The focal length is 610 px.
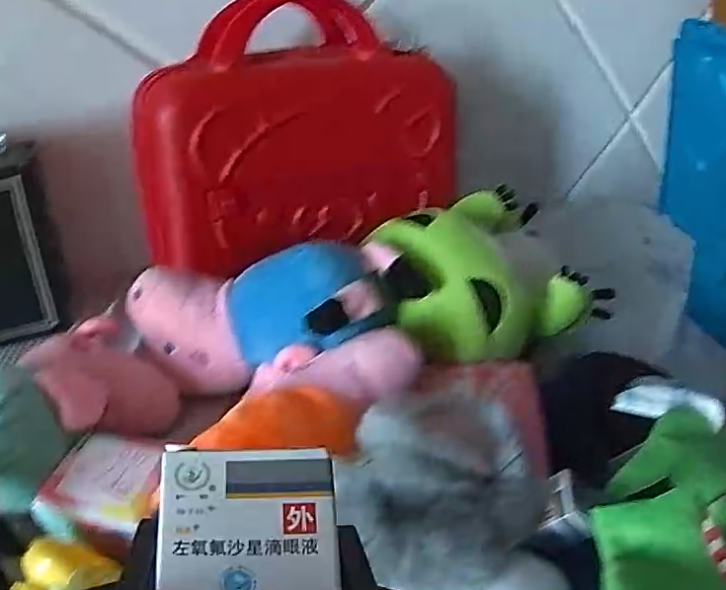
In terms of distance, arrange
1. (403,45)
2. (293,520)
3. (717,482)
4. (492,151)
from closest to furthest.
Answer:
(293,520), (717,482), (403,45), (492,151)

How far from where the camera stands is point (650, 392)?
35.8 centimetres

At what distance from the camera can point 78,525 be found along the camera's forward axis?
304mm

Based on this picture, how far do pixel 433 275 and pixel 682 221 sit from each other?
300mm

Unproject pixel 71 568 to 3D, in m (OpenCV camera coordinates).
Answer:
(-0.149, 0.142, 0.266)

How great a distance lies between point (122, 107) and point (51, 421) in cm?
38.4

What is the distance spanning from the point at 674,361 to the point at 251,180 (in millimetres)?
420

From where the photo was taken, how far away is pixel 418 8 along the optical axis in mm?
681

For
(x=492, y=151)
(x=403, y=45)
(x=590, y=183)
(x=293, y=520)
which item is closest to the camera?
(x=293, y=520)

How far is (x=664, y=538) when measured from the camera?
263mm

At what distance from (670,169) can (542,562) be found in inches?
16.84

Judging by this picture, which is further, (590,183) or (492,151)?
(590,183)

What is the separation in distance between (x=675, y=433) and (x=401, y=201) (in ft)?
1.11

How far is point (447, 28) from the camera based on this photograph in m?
0.71

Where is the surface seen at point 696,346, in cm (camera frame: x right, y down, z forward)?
(34.4, 3.9, 55.2)

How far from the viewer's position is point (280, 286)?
0.41 m

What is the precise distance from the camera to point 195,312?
422 mm

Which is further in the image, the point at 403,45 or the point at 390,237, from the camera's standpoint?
the point at 403,45

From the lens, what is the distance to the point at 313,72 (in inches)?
19.67

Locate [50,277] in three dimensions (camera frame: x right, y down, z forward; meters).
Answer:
(-0.304, -0.024, 0.542)

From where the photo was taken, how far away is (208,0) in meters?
0.58

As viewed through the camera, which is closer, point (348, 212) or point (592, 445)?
point (592, 445)

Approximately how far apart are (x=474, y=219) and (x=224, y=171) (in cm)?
21.3
